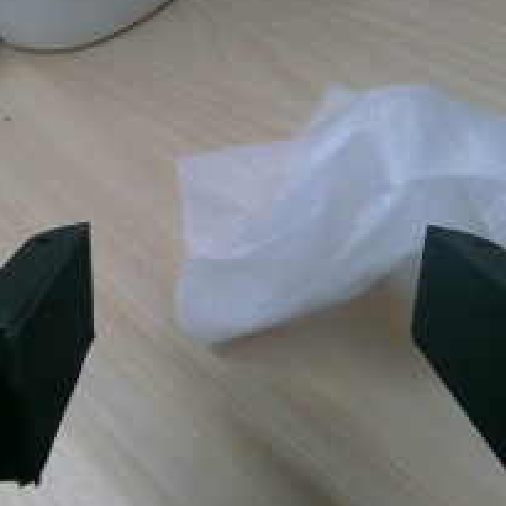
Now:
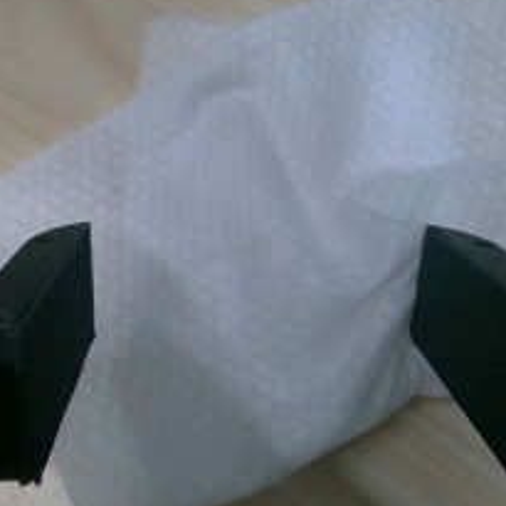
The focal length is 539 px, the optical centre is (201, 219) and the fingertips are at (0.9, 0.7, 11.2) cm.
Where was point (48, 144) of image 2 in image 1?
[248, 122]
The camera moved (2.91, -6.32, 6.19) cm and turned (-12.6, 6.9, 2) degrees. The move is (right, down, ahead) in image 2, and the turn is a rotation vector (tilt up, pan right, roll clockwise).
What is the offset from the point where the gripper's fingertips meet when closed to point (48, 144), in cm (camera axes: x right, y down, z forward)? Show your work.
In image 1: (248, 122)
Lens distortion: small
Without the rotation = (248, 122) rotated by (12.6, -6.9, -2) degrees = (178, -8)
Shift in y = -8 - 144 = -152 px
Pixels from centre = -8 - 219 = -227 px
Depth = (focal length * move down - pixels from centre * move ahead) / shift = (539 * (-6.32) - (-227) * 6.19) / (-152) = (-3406.48 - (-1405.13)) / (-152) = -2001.35 / (-152) = 13.2 cm
Right of the camera = (x - centre x) * depth / focal length = (48 - 201) * 13.2 / 539 = -3.7 cm
Down from the camera = (y - centre y) * depth / focal length = (144 - 219) * 13.2 / 539 = -1.8 cm
From the fingertips = (right, down, depth) - fingertips = (-3.7, -1.8, 13.2) - (0.9, 0.7, 11.2) = (-4.6, -2.5, 2.0) cm
Between the fingers? no
